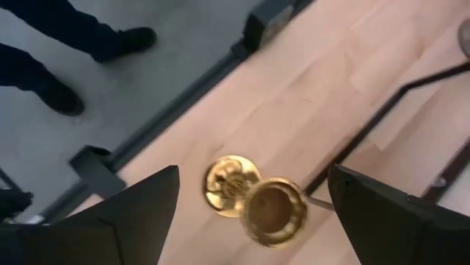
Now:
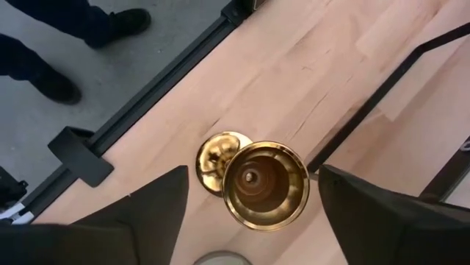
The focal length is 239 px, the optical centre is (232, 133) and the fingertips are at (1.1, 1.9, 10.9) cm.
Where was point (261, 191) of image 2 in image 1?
[269, 215]
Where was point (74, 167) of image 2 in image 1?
[91, 183]
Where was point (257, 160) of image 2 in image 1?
[268, 191]
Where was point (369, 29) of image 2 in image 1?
[361, 67]
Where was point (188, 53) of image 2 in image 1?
[199, 83]
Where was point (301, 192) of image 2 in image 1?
[303, 218]
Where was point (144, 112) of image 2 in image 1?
[156, 135]
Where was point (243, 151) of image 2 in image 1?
[260, 185]
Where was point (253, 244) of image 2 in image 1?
[255, 261]
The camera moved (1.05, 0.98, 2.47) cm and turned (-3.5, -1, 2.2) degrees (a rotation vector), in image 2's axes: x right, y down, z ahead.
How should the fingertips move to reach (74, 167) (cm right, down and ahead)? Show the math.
Same point in image 1: (91, 183)
Lens distortion: small
Corrected for the turn = (91, 183) rotated by (3.5, 1, -2.2) degrees = (100, 173)
Shift in x = 100 − 74 = 26 px
Pixels from centre = 100 − 232 = -132 px
Depth = (focal length × move right − pixels from centre × move ahead) ÷ shift = (239 × 1.05 − (-132) × 2.47) ÷ 26 = (250.95 − (-326.04)) ÷ 26 = 576.99 ÷ 26 = 22.2 cm
Right of the camera ≈ -14.9 cm
Down from the camera ≈ 3.1 cm
From the fingertips = (right, down, depth) − fingertips = (-14.9, 3.1, 22.2) − (1.1, 1.9, 10.9) = (-16.0, 1.2, 11.3) cm
Between the fingers? no
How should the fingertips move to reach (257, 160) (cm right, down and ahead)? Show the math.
Same point in image 1: (268, 191)
Lens distortion: small
Corrected for the turn = (268, 191) rotated by (3.5, 1, -2.2) degrees = (274, 174)
Shift in x = 274 − 257 = 17 px
Pixels from centre = 274 − 232 = 42 px
Depth = (focal length × move right − pixels from centre × move ahead) ÷ shift = (239 × 1.05 − 42 × 2.47) ÷ 17 = (250.95 − 103.74) ÷ 17 = 147.21 ÷ 17 = 8.7 cm
Right of the camera = (x − centre x) × depth ÷ focal length = (257 − 232) × 8.7 ÷ 239 = 0.9 cm
Down from the camera = (y − centre y) × depth ÷ focal length = (160 − 133) × 8.7 ÷ 239 = 1.0 cm
From the fingertips = (right, down, depth) − fingertips = (0.9, 1.0, 8.7) − (1.1, 1.9, 10.9) = (-0.2, -0.9, -2.2) cm
Between the fingers? maybe
